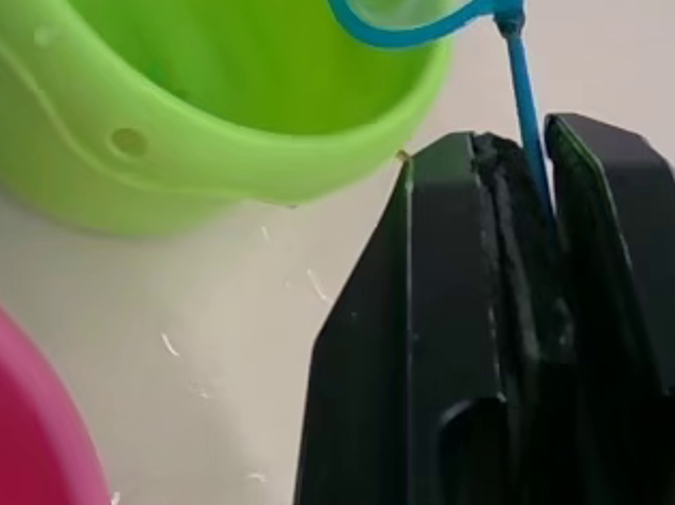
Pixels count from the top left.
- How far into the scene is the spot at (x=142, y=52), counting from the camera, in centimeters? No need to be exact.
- 23 centimeters
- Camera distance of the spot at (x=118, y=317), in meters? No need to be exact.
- 0.21 meters
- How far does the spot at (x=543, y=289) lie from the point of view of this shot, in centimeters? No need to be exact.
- 7 centimeters
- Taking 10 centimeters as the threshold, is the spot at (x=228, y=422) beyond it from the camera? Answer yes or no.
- yes
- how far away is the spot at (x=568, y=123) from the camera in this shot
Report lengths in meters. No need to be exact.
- 0.08 meters
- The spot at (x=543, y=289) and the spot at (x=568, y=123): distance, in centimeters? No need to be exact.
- 2 centimeters
